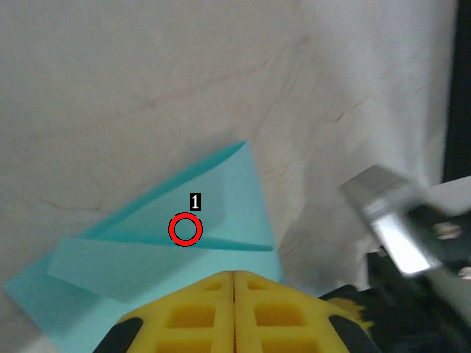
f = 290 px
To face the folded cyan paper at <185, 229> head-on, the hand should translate 1.9 cm left and 0.2 cm up.
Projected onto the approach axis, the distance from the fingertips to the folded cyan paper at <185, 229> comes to 2.8 cm.
